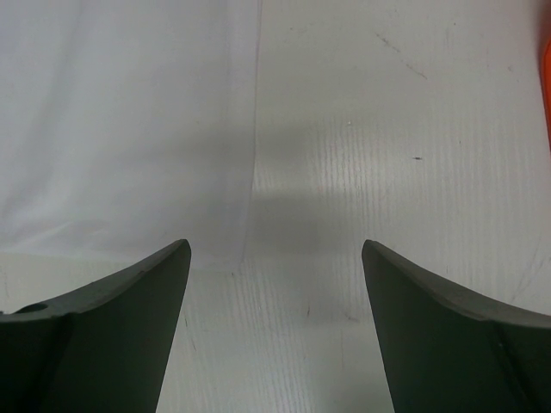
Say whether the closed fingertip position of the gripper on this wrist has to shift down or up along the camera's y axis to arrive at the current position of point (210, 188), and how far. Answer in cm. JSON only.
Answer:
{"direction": "up", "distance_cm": 3.2}

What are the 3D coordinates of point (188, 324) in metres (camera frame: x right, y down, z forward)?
(-0.060, 0.077, 0.226)

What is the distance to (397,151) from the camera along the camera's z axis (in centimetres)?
20.9

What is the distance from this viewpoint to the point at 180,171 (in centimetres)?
21.3

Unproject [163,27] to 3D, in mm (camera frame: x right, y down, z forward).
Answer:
(-69, -112, 203)

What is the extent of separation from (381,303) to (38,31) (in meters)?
0.250

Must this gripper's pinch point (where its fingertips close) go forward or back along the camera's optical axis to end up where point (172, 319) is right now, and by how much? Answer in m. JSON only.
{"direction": "back", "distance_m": 0.021}

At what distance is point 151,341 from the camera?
0.352 ft

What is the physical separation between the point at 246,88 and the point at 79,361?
176mm

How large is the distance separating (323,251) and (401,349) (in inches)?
4.53

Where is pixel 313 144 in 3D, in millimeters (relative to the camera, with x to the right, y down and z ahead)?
(23, -41, 210)

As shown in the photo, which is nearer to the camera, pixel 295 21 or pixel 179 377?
pixel 295 21

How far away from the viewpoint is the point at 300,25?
20.2cm

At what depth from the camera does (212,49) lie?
0.204 meters

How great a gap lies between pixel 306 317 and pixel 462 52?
19.2cm

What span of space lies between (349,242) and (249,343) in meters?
0.096

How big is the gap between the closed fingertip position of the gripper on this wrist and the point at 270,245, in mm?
68

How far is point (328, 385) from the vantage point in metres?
0.228

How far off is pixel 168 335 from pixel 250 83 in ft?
0.498

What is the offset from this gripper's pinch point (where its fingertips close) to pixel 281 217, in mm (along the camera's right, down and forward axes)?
(5, -14, 66)

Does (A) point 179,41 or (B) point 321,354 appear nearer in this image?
(A) point 179,41

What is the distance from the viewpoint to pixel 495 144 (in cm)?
20.7

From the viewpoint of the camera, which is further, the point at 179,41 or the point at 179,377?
the point at 179,377

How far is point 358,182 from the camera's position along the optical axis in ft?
0.695

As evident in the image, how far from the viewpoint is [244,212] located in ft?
0.707
